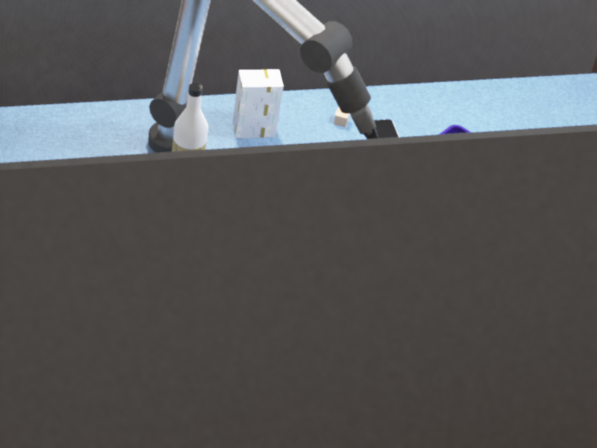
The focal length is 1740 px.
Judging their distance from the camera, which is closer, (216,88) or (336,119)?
(336,119)

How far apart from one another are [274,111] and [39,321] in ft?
2.93

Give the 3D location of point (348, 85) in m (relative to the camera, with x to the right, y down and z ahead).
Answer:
(0.105, -0.293, 3.687)

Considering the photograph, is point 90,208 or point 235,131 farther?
point 235,131

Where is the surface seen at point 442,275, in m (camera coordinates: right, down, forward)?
(0.312, 0.111, 3.760)

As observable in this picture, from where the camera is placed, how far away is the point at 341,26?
12.075 ft

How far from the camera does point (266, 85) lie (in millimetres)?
4106

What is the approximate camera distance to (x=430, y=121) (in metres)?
4.34

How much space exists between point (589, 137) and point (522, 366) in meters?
0.71

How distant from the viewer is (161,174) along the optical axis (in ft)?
11.01

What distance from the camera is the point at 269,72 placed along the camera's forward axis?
13.592ft

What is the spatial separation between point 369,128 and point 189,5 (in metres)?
0.49

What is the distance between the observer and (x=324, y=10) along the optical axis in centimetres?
452.4

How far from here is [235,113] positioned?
4201 mm

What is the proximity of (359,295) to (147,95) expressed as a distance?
1.11 metres

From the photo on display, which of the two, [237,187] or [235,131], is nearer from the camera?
[237,187]

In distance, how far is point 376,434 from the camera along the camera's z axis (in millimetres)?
4110

